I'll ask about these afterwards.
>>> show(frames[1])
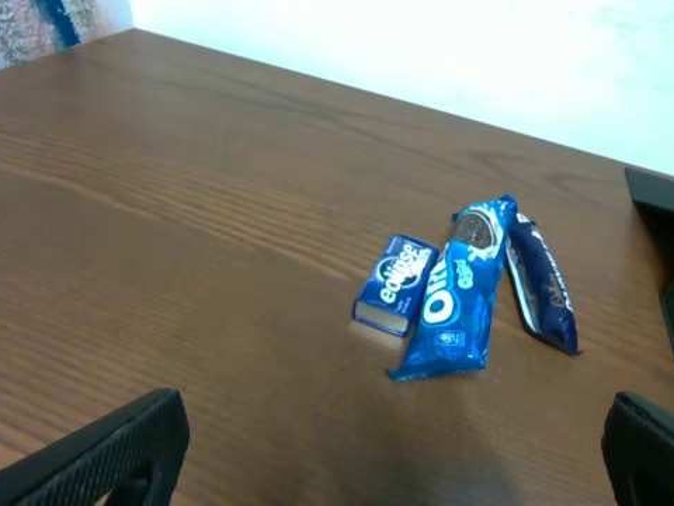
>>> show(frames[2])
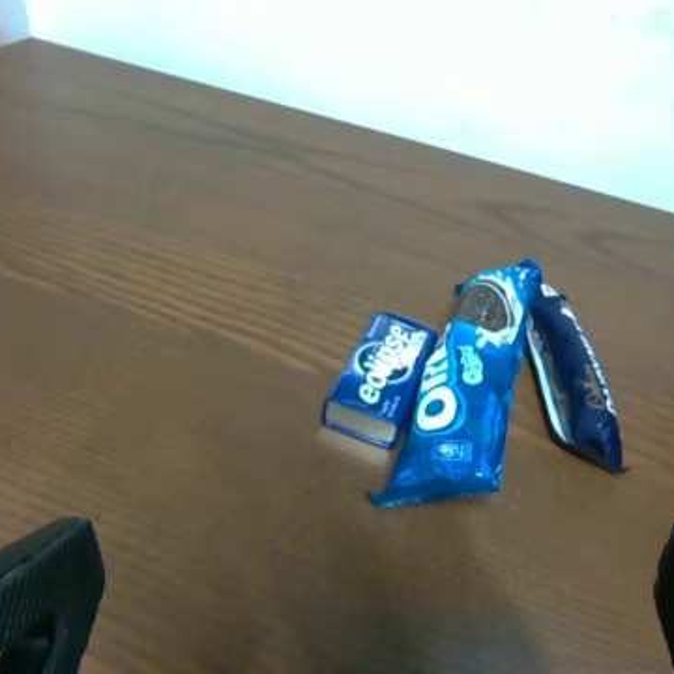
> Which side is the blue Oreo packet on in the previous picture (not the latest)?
Right.
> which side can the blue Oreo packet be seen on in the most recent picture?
Right.
